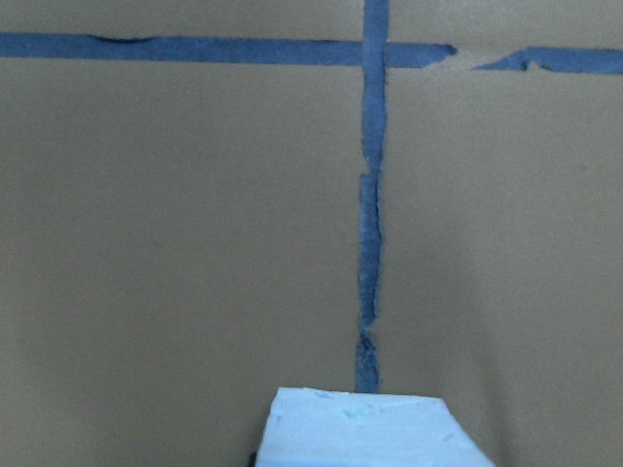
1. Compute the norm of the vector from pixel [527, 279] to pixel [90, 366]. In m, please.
Around 0.171 metres, point to point.
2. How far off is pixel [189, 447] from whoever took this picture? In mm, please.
That's 169 millimetres.
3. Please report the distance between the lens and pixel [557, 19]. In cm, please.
It's roughly 18.0 centimetres from the lens.
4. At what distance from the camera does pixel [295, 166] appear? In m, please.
Approximately 0.176 metres.
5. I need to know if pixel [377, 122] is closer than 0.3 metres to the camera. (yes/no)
Yes
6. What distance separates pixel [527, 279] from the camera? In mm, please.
About 174 millimetres.
